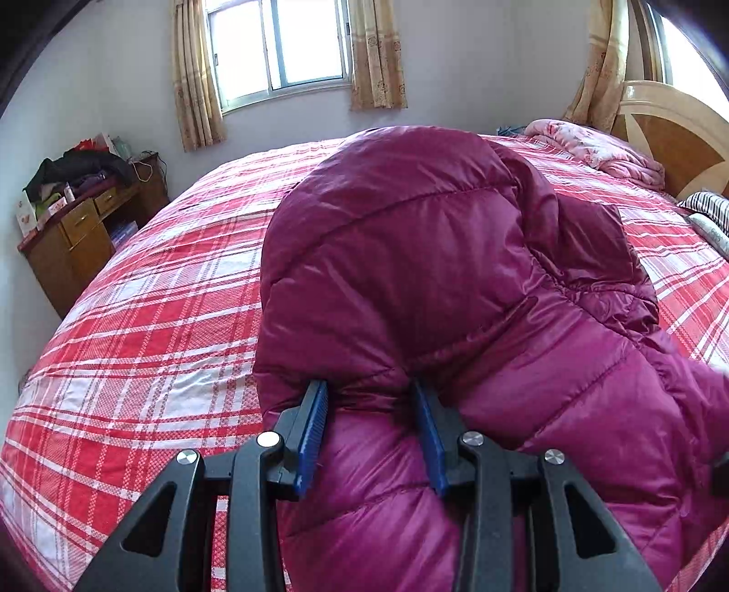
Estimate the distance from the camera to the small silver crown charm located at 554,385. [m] no small silver crown charm in view
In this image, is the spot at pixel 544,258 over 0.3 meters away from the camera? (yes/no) no
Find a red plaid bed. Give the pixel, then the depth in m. 151,328, 0.215 meters
